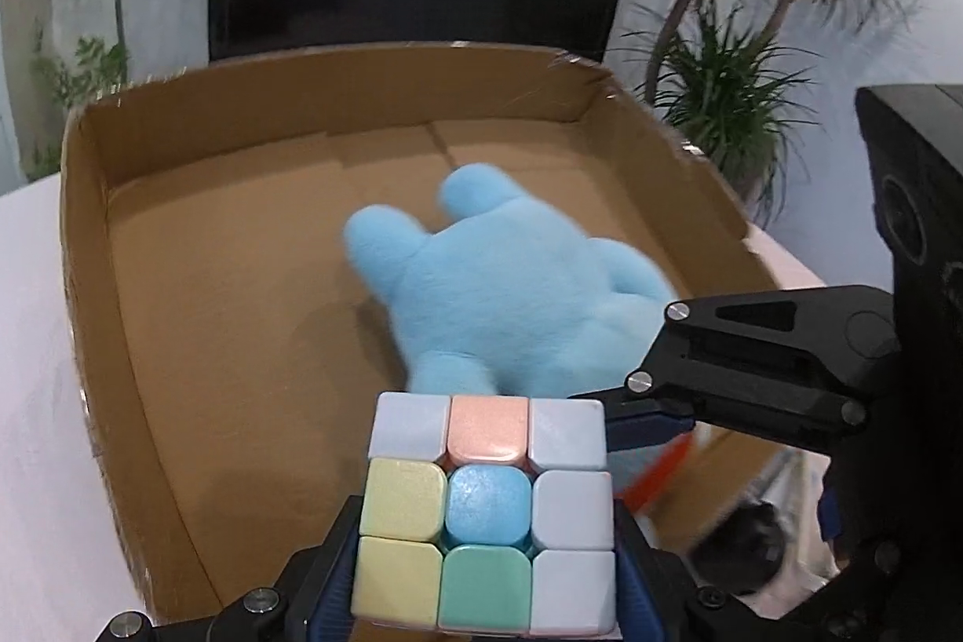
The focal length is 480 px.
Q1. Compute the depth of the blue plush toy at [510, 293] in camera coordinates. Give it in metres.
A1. 0.210 metres

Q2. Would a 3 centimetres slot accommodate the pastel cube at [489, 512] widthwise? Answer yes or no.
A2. Yes

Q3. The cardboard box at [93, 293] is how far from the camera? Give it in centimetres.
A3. 17.1 centimetres

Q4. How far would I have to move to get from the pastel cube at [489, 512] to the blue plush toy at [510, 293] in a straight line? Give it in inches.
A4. 4.9 inches

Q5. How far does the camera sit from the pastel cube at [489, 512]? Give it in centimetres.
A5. 10.3 centimetres

